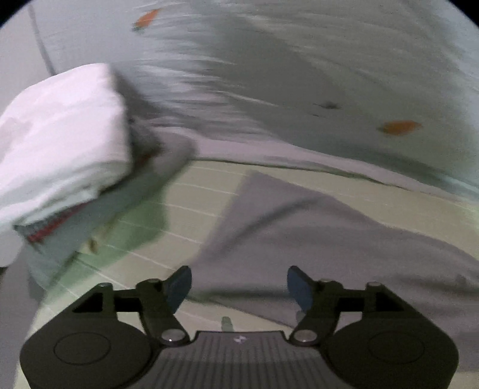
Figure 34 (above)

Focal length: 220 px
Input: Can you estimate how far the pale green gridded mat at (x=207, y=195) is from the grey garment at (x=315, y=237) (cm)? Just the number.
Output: 16.5
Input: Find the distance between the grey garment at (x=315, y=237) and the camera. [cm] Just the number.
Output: 26.9
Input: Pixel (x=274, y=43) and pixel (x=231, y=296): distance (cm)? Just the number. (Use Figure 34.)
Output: 33.9
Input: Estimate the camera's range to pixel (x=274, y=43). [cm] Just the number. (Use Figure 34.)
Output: 24.8
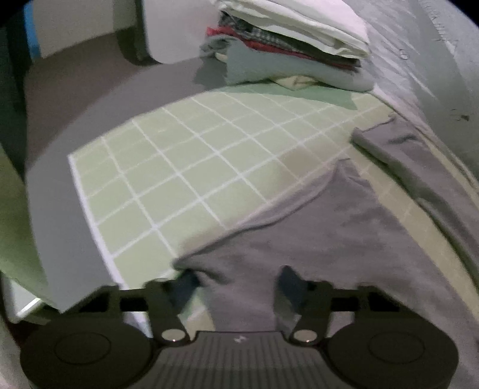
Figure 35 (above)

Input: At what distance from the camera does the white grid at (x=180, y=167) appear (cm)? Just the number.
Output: 21.2
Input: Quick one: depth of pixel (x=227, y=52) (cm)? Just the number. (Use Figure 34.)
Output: 28.7
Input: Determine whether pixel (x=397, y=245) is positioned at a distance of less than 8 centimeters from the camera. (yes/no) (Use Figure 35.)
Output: no
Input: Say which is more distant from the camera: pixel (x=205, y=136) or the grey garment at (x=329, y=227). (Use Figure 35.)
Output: pixel (x=205, y=136)
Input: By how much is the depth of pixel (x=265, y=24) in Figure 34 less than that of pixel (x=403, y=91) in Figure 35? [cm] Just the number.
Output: 15.2
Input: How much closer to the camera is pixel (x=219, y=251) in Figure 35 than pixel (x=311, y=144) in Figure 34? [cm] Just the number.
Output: 20.7
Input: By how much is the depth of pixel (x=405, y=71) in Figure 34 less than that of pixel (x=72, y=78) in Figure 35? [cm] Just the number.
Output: 12.1
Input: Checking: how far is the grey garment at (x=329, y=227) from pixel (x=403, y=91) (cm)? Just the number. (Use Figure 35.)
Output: 49.2
